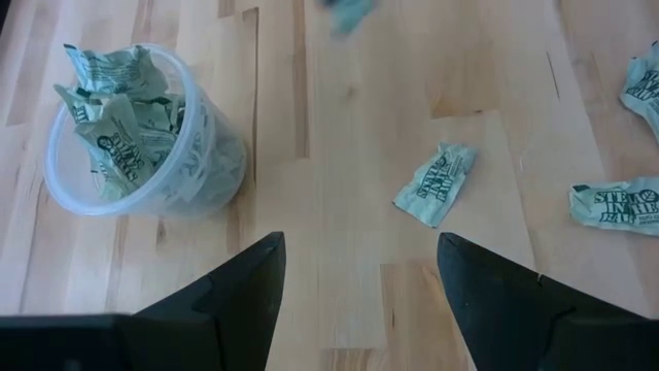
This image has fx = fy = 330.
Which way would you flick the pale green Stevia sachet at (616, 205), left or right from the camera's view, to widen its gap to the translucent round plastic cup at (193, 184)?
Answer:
right
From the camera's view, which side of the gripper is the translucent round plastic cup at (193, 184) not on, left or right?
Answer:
right
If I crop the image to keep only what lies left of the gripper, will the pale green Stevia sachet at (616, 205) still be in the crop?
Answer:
no
